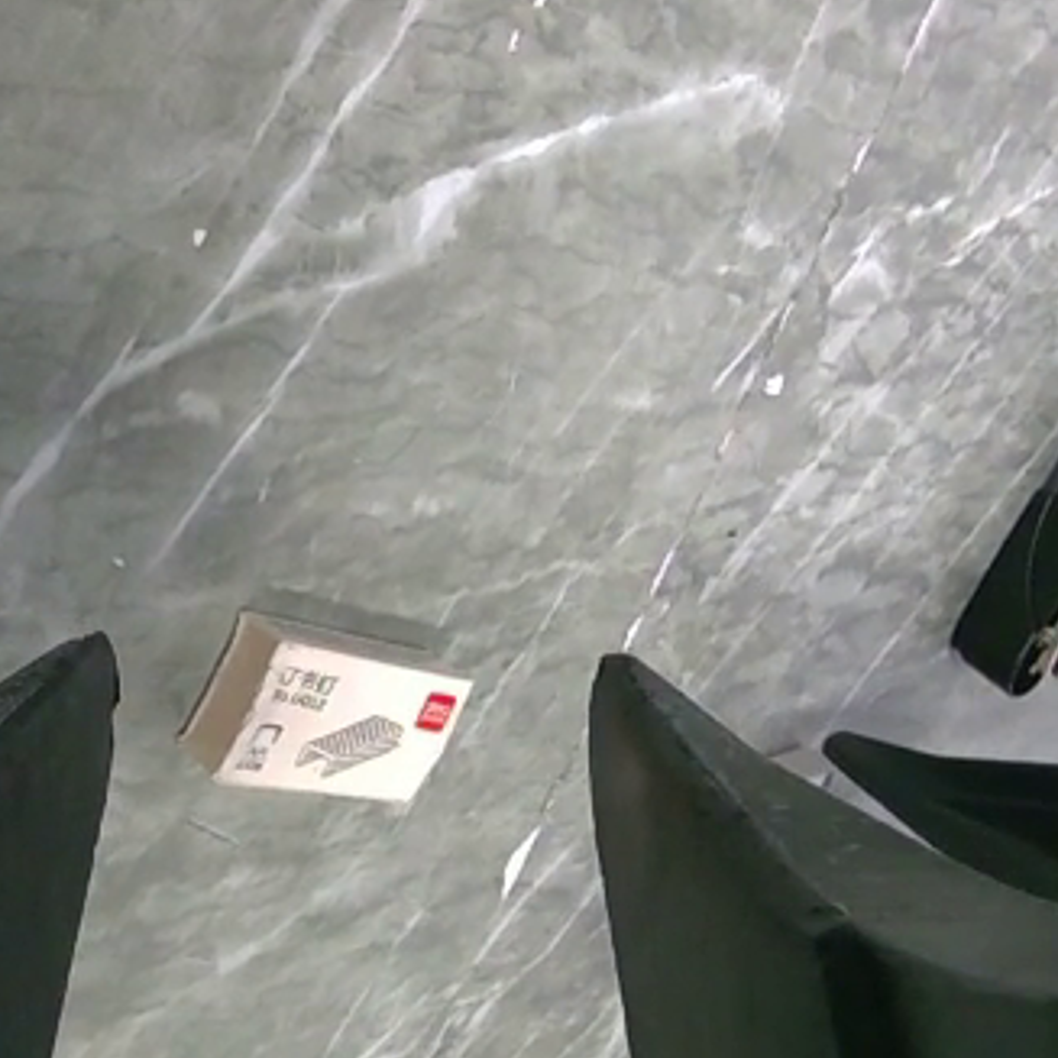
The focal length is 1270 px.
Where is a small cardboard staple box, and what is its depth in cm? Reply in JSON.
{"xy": [315, 710], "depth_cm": 24.1}
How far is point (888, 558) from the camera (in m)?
0.383
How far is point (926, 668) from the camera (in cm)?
43.3
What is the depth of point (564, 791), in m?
0.333
